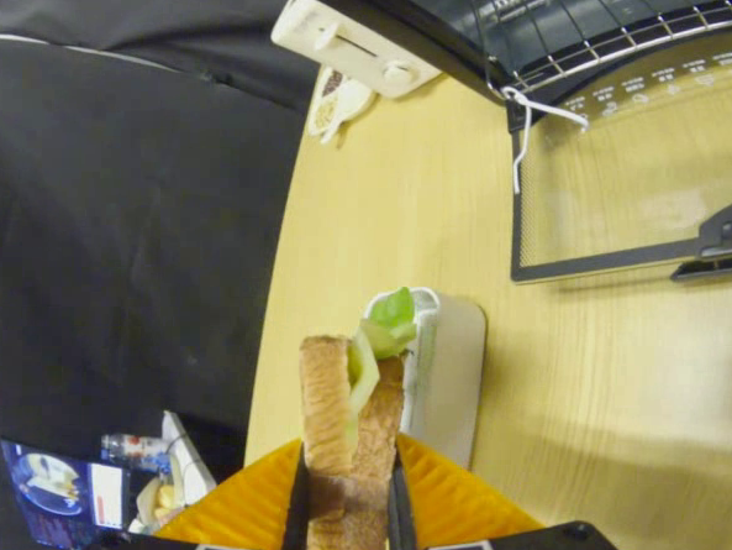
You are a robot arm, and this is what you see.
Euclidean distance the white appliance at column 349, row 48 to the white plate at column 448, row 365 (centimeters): 30.5
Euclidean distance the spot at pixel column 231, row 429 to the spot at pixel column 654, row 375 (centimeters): 106.4
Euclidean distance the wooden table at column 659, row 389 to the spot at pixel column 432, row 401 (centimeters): 11.1
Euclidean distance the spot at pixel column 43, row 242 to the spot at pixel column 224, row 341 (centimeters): 55.8
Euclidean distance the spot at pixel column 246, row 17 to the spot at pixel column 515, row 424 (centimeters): 89.2
